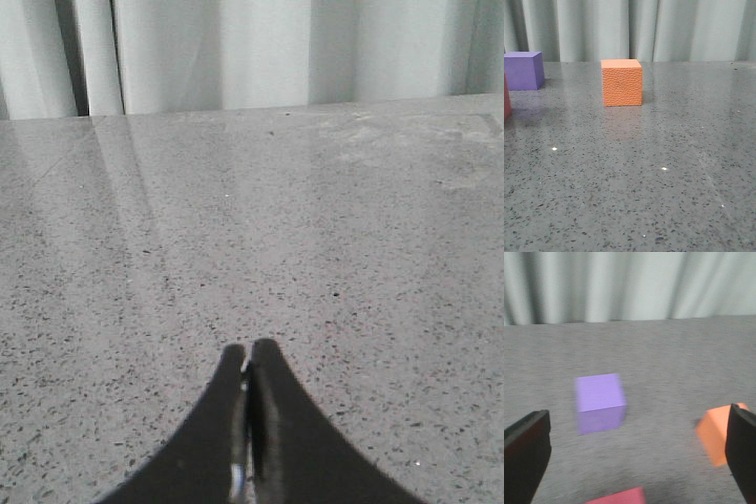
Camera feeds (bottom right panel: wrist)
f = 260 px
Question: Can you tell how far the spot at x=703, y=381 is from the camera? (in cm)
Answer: The distance between the lens and the spot at x=703, y=381 is 48.4 centimetres.

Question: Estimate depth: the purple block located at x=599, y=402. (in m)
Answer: The z-distance from the camera to the purple block located at x=599, y=402 is 0.351 metres.

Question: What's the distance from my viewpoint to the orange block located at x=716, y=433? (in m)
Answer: The distance from the camera to the orange block located at x=716, y=433 is 0.361 metres.

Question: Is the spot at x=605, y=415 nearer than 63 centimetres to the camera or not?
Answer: Yes.

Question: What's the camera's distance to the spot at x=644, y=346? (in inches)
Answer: From the lens, the spot at x=644, y=346 is about 20.7 inches away.

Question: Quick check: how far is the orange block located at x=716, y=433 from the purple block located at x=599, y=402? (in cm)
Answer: The distance of the orange block located at x=716, y=433 from the purple block located at x=599, y=402 is about 16.7 centimetres.

